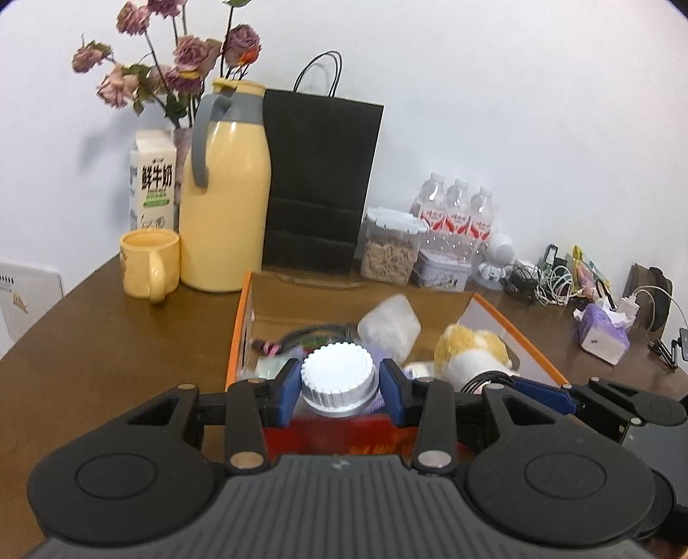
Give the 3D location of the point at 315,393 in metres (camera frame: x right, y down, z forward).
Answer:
(-0.011, 0.045, 0.130)

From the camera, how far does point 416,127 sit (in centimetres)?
62.3

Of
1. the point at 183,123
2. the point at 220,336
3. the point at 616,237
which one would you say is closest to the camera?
the point at 220,336

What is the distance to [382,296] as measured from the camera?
1.390ft

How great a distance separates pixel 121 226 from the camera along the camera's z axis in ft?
2.099

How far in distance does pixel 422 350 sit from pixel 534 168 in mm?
600

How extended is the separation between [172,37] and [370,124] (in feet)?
1.661

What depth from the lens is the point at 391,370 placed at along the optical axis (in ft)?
0.419

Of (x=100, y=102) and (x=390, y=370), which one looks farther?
(x=100, y=102)

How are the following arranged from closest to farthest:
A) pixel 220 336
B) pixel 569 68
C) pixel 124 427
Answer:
pixel 124 427, pixel 220 336, pixel 569 68

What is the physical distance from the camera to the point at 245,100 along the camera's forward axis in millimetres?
381

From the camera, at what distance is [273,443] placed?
0.200 metres

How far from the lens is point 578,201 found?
71.2cm

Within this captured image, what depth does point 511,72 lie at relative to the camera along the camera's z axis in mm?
564

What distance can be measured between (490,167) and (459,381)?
0.583 m

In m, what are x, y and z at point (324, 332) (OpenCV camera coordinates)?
(-0.021, 0.051, 0.363)

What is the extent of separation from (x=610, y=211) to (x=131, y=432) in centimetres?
115.5

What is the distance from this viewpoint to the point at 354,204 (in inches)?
22.41

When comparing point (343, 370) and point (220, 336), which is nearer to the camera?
point (343, 370)

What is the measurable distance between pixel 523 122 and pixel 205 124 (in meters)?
0.707

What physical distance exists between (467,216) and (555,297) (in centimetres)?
34.6

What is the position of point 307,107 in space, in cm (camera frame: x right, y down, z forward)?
(-6.1, -31.5, 50.0)

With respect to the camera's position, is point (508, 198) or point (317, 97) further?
point (508, 198)
